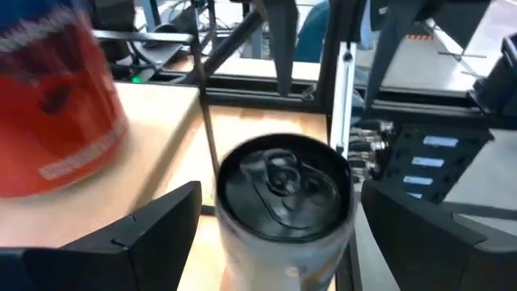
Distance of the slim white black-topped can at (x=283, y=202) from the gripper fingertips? About 1.5 centimeters
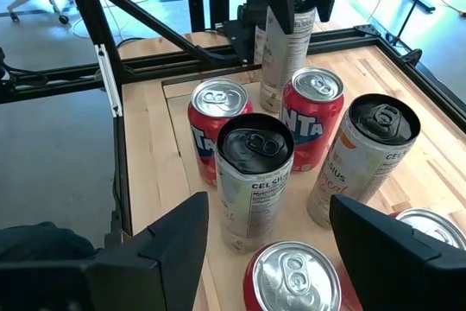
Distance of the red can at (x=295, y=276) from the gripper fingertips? About 8.7 centimeters
